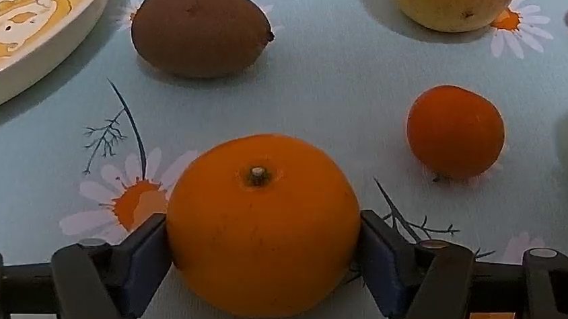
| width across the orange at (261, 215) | 5 cm. |
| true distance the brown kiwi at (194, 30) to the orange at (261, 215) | 11 cm. |
